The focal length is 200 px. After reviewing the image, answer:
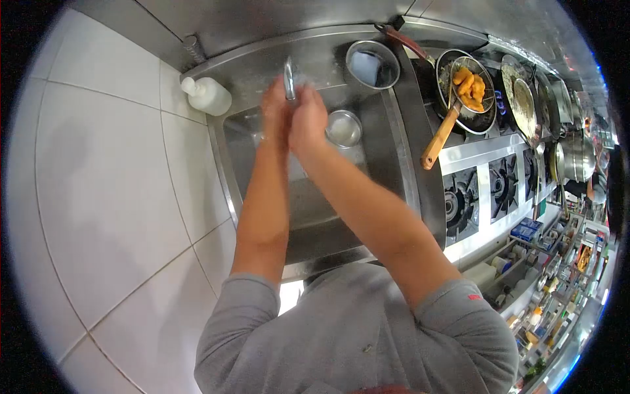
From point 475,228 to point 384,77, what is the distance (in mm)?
735

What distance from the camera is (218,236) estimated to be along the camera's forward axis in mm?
467

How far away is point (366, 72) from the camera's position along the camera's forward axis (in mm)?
493

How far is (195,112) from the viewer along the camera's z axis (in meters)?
0.471

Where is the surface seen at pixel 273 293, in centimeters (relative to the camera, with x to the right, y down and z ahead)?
(-6.5, 15.4, 28.1)

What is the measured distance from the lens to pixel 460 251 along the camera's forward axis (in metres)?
1.756

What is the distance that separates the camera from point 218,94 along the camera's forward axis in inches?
17.12

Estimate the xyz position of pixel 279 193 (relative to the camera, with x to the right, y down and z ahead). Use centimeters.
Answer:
(-6.9, -0.2, 38.9)

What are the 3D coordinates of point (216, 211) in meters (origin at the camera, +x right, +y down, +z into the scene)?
(-0.271, 0.047, 0.506)

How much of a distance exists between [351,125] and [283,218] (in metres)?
0.624

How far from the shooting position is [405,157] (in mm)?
593

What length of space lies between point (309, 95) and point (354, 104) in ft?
1.695

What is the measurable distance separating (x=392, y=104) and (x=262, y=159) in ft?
1.480

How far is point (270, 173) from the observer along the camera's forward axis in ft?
1.256

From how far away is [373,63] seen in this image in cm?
49.5

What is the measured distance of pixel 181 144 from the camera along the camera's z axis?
1.249 ft

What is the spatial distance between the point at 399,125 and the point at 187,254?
66.8cm

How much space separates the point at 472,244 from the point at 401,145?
2044 mm
